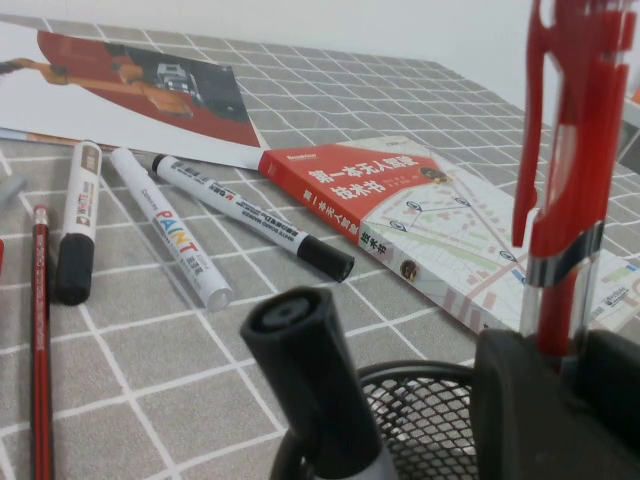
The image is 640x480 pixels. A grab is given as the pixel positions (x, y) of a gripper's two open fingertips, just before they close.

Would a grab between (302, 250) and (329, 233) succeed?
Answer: No

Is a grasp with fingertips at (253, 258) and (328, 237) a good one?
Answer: Yes

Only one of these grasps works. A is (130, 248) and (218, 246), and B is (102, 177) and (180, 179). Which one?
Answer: A

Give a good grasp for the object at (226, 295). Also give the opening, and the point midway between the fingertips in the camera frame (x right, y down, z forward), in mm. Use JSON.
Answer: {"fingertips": [[128, 225], [188, 220]], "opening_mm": 35, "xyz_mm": [-86, -14, 340]}

